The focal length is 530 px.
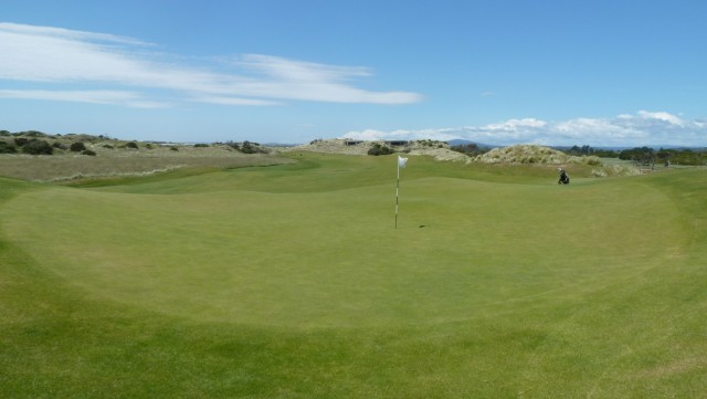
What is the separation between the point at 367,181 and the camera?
58.9 meters

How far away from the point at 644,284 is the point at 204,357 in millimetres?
11266

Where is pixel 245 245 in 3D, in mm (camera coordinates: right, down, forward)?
(-3986, 1717, 19672)

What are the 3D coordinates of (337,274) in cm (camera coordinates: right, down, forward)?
(-48, 227, 1609)

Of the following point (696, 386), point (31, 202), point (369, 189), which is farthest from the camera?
point (369, 189)

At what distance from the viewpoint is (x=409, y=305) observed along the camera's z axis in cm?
1348

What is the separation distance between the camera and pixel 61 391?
9000mm

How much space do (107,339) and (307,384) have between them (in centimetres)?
434

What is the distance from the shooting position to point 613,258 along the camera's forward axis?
59.3 ft

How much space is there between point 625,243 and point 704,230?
2927mm

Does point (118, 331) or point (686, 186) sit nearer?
point (118, 331)

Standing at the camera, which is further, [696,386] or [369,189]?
[369,189]

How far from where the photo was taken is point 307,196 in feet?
124

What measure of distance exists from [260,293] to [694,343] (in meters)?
9.86

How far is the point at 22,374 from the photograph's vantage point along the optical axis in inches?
369

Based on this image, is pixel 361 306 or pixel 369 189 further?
pixel 369 189

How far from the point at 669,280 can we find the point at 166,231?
672 inches

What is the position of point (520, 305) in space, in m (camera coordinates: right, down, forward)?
(4.21, 2.67, 13.37)

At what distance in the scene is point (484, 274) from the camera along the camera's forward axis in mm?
16250

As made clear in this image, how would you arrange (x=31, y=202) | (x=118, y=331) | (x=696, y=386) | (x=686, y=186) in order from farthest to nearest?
(x=686, y=186)
(x=31, y=202)
(x=118, y=331)
(x=696, y=386)

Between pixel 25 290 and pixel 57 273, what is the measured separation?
142 cm

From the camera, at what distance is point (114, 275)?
48.0 ft

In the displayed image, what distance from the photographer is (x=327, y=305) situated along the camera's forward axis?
13328mm
